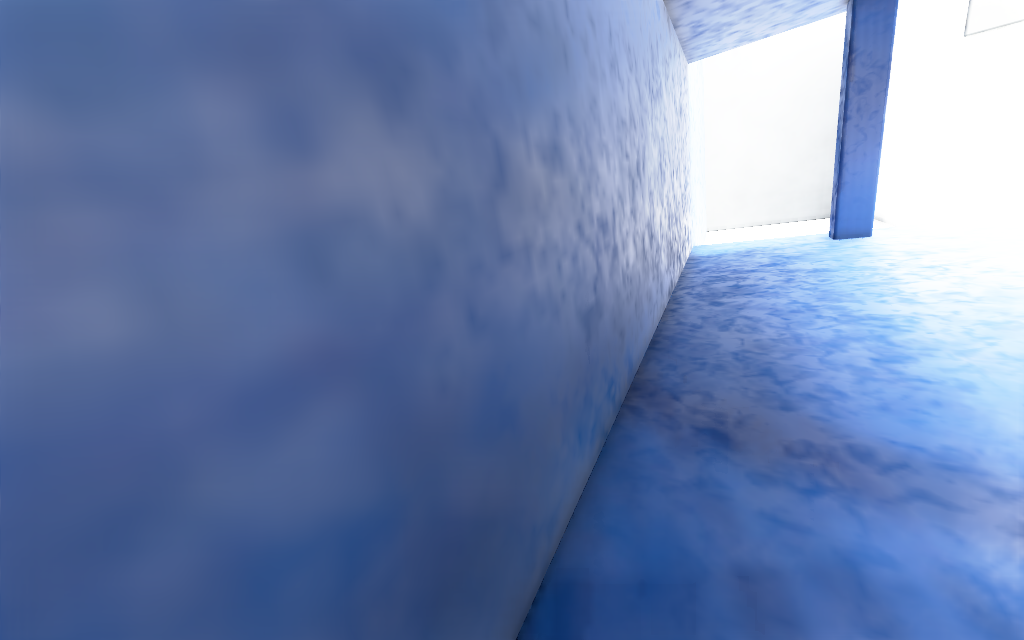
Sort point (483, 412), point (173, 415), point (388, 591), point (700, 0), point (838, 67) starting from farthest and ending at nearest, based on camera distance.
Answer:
point (838, 67) > point (700, 0) > point (483, 412) > point (388, 591) > point (173, 415)

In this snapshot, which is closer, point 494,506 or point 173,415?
point 173,415

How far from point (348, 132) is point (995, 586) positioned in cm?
39.0

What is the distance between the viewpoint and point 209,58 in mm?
88

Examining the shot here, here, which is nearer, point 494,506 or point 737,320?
point 494,506

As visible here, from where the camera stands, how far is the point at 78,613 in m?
0.070

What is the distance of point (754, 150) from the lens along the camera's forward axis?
116.01 inches

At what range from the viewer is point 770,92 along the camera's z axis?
2.782 m

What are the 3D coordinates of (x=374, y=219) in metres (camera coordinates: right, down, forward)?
(-0.049, -0.036, 0.129)

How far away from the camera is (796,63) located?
266.1 centimetres

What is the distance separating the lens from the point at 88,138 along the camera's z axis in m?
0.072

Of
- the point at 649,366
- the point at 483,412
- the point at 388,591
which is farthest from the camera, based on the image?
the point at 649,366

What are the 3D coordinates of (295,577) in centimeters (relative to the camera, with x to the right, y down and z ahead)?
(-6.4, 7.6, 10.6)

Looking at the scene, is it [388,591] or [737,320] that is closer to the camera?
[388,591]

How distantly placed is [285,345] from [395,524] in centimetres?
8.1

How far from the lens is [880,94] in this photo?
2.865ft

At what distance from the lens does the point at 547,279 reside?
9.95 inches

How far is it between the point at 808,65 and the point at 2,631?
3922 millimetres

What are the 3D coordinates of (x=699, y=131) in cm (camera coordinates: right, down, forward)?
(119.0, -119.7, 228.6)

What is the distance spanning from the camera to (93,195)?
0.072 m

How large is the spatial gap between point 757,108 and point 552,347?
3.639m

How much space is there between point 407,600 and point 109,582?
0.323 feet

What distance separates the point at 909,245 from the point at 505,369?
1129mm
